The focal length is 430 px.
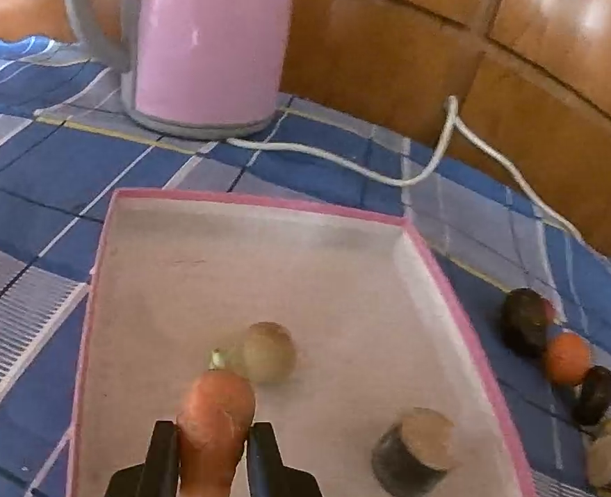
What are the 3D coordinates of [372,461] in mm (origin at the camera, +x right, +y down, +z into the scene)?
(34, 94, 175)

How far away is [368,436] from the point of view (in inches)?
7.25

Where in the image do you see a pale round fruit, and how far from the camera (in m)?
(268, 352), 0.179 m

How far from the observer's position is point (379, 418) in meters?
0.19

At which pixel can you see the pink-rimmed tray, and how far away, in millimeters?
(376,301), 255 millimeters

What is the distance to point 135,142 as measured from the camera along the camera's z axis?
33.1 cm

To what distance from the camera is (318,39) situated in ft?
1.57

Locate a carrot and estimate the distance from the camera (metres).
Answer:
(213, 443), 0.096 metres

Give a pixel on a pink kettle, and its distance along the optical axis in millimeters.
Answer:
(206, 3), 290 millimeters

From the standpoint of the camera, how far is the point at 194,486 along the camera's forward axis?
94 mm

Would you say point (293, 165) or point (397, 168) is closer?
point (293, 165)

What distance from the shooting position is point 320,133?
0.43 metres

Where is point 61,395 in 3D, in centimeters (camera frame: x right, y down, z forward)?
(-10.3, 6.2, 15.3)

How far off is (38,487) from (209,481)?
0.08 metres

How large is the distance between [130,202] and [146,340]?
8.5 cm

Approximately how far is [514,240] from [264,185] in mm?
269

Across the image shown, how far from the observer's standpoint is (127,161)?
1.003ft

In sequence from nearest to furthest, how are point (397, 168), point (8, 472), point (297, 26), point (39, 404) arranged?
1. point (8, 472)
2. point (39, 404)
3. point (397, 168)
4. point (297, 26)

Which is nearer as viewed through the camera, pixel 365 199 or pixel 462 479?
pixel 462 479

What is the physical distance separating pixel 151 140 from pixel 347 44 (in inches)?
10.91

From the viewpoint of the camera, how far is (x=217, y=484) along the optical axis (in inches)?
3.74
